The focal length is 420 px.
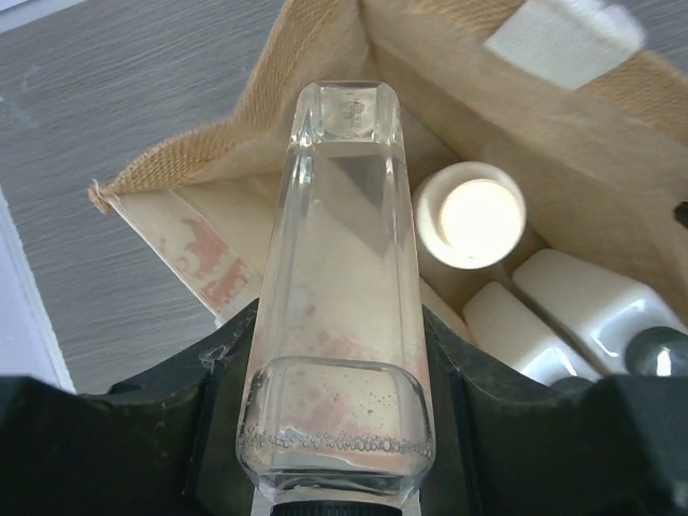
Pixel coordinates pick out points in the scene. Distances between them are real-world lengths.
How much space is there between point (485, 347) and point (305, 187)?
212 millimetres

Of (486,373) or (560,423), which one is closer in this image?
(560,423)

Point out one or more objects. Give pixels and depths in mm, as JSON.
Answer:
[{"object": "tan upright canvas bag", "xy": [173, 161], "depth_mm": 170}, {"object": "cream round bottle", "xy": [470, 215], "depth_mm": 240}]

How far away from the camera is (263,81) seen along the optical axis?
16.3 cm

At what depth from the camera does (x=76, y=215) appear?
0.44 metres

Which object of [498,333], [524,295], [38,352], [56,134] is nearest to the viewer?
[498,333]

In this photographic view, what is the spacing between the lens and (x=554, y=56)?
0.523 ft

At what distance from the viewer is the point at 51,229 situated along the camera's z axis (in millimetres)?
447

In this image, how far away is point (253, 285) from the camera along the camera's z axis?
202 millimetres

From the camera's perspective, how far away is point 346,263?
0.401ft

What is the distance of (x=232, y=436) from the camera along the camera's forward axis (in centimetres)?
8.8

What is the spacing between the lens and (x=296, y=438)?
89 mm

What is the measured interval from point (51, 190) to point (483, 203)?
0.44 metres

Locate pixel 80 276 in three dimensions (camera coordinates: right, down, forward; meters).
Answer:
(-0.286, 0.018, 0.452)

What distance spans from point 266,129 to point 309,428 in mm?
138

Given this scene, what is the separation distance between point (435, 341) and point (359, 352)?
0.02 meters

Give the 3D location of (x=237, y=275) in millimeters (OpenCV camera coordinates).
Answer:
(-50, 7, 197)

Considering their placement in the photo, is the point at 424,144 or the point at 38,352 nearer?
the point at 424,144
